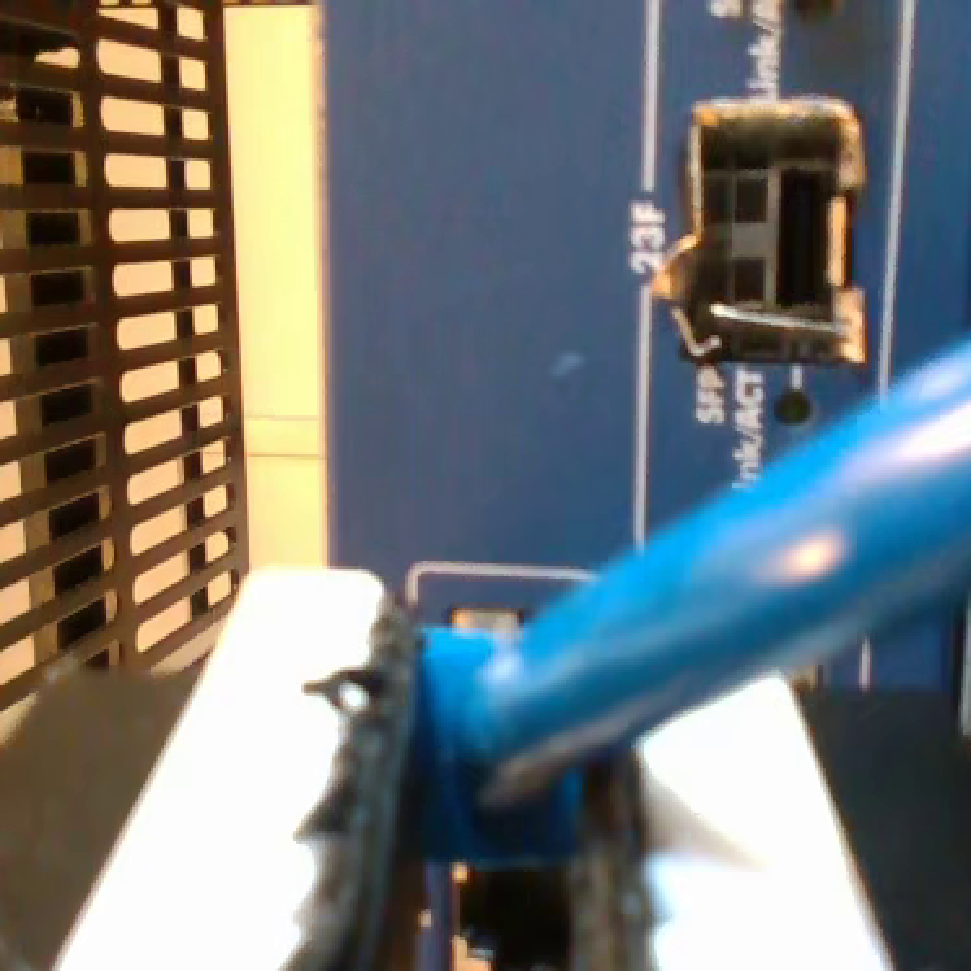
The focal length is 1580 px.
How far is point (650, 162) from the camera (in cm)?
10.0
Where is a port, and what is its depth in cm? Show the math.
Position in the image: (759, 284)
Edges: (757, 100), (761, 362)
Apparent span = sqrt((761 - 757)**2 + (362 - 100)**2) = 262 px
Real span ~ 1.6 cm
Distance from the camera = focal length * real span / apparent span = 1580 * 1.6 / 262 = 9.6 cm
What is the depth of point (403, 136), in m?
0.102
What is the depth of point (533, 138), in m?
0.101
